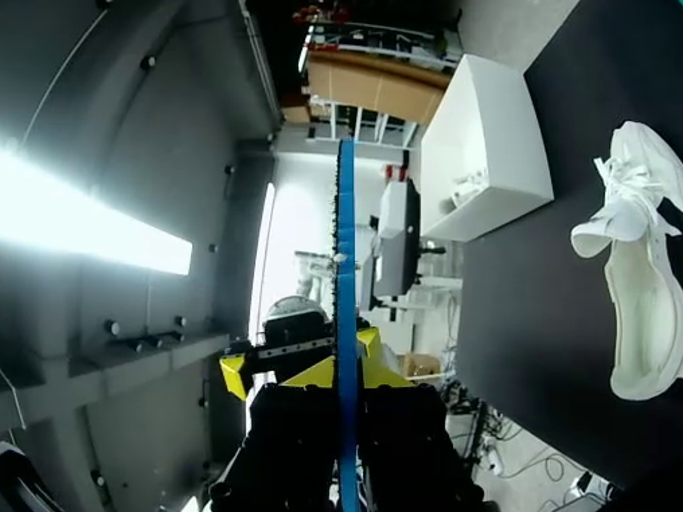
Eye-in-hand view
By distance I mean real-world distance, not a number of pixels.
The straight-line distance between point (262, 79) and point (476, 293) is 4.64 meters.
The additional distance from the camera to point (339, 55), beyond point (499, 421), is 1.38 meters.
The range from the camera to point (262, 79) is 3.85 meters.
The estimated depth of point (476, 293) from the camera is 0.66 meters.
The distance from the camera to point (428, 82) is 2.89 meters.
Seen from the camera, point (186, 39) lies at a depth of 2.38 meters.
